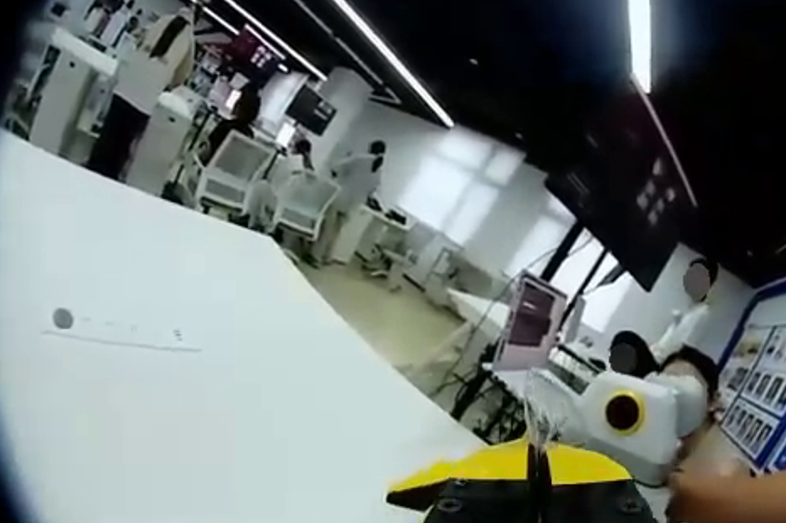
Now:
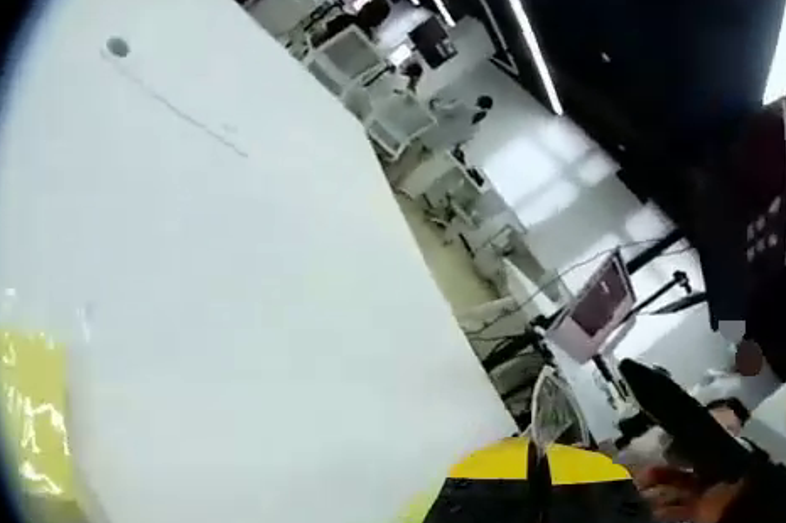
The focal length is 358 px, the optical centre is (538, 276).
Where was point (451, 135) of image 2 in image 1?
[359, 190]
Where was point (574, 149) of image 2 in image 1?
[477, 152]
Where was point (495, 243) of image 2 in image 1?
[437, 271]
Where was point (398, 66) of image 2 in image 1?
[288, 146]
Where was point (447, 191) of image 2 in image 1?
[375, 242]
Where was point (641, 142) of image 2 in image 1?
[537, 124]
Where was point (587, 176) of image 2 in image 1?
[497, 174]
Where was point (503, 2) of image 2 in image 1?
[365, 44]
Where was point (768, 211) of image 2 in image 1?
[653, 175]
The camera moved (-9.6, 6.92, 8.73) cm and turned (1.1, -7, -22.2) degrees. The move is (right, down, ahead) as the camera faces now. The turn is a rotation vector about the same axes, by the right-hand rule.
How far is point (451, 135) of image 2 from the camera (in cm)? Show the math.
Same point in image 1: (359, 190)
Lens distortion: too large to triangulate
Estimated depth ≈ 342.4 cm
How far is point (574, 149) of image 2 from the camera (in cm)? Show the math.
Same point in image 1: (477, 152)
Lens distortion: small
Without the rotation = (477, 152) rotated by (-1.1, 7, 22.2) degrees = (570, 155)
Disparity in y = 155 - 149 = 6 px, too small to triangulate
Estimated depth ≈ 521.2 cm
